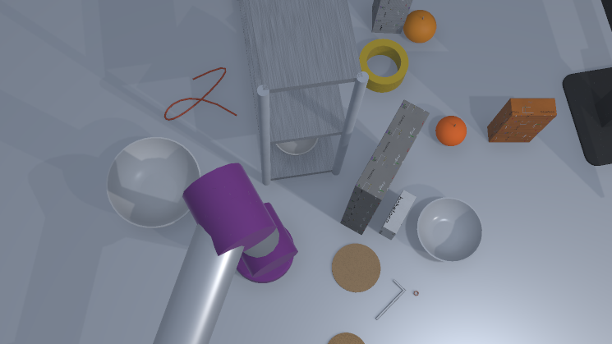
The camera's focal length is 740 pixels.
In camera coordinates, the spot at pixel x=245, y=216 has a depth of 1.04 m.
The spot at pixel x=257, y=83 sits 1.38 m from the camera.
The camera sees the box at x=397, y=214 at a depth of 1.52 m.
